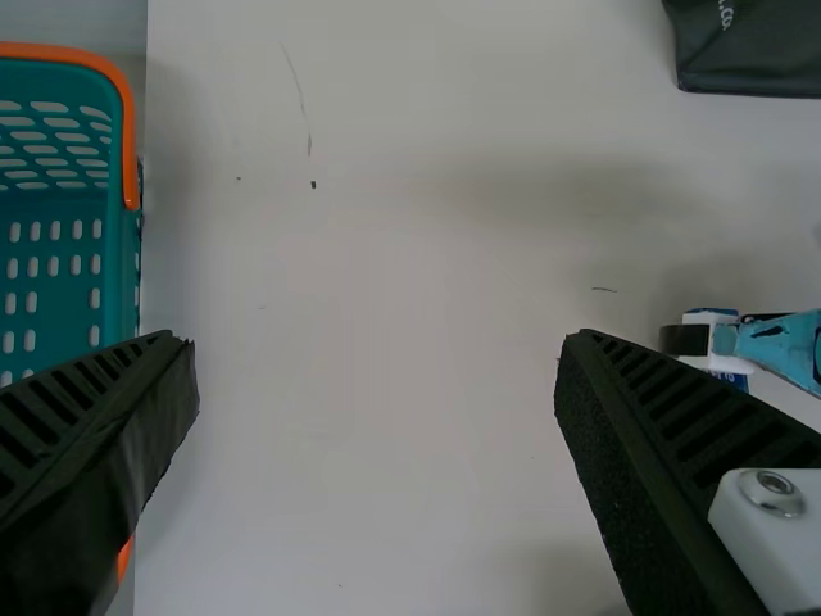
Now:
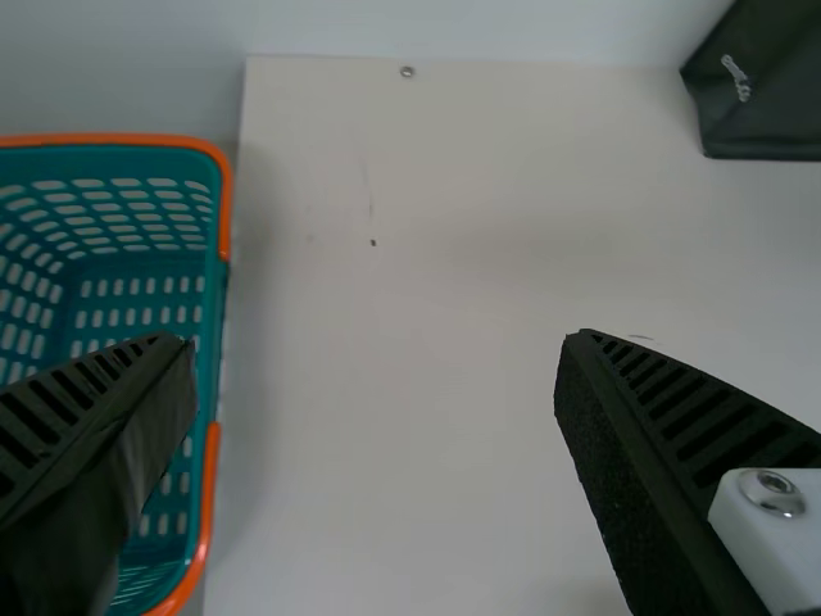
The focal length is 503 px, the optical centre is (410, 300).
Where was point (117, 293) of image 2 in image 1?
[12, 239]
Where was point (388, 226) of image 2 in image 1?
[329, 164]
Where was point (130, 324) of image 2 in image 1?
[33, 275]
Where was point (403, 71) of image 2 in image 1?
out of view
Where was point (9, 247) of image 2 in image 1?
out of view
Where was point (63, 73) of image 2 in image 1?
out of view
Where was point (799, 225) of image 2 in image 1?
[770, 167]
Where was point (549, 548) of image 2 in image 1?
[504, 513]
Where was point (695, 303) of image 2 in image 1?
[662, 252]
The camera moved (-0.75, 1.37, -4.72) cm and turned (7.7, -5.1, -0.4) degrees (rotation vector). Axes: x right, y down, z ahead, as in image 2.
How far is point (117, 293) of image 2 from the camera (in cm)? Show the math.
In image 1: (12, 239)
Lens distortion: small
Without the rotation = (12, 239) rotated by (-7.7, 5.1, 0.4) degrees = (83, 306)
Shift in x = 83 − 117 = -34 px
Pixels from centre = 83 − 410 = -327 px
Depth = (focal length × move right − pixels from centre × move ahead) ÷ shift = (503 × (-0.75) − (-327) × (-4.72)) ÷ (-34) = (-377.25 − 1543.44) ÷ (-34) = -1920.69 ÷ (-34) = 56.5 cm
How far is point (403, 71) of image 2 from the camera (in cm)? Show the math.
In image 1: out of view, so can't triangulate
Estimated depth ≈ 53.5 cm
